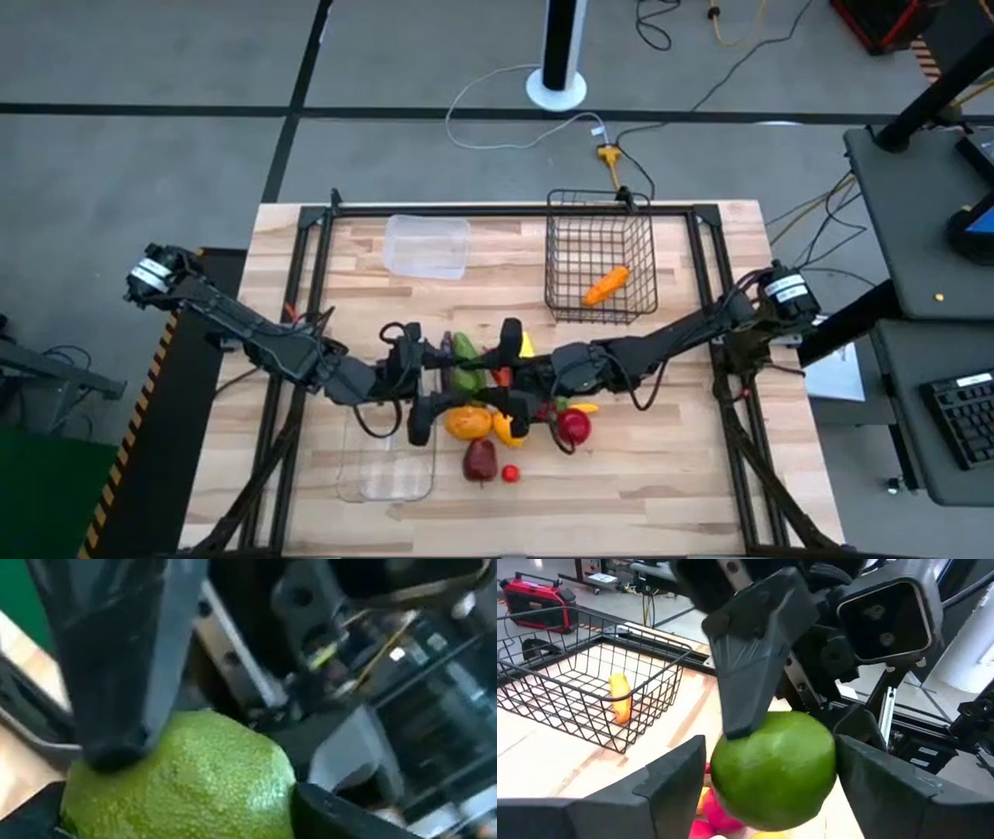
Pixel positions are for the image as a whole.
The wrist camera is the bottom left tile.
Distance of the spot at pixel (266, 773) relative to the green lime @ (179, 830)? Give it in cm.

2.0 cm.

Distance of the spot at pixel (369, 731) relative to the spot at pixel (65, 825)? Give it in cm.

11.4 cm.

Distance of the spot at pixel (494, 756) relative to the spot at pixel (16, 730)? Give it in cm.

484.4 cm.

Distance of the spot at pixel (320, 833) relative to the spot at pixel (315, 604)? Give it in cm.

9.3 cm.

